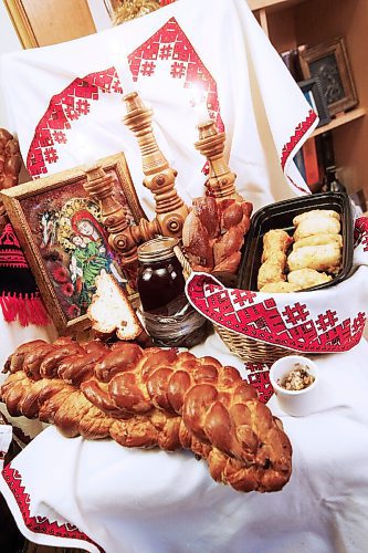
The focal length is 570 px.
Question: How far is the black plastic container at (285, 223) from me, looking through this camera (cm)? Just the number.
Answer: 91

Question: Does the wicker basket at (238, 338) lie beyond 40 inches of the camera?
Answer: nope

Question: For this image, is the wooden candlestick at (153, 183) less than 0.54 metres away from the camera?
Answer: nope

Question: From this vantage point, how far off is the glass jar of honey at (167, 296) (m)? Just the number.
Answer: 0.80

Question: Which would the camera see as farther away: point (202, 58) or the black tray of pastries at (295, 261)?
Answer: point (202, 58)

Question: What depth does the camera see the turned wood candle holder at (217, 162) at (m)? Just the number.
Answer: 0.91

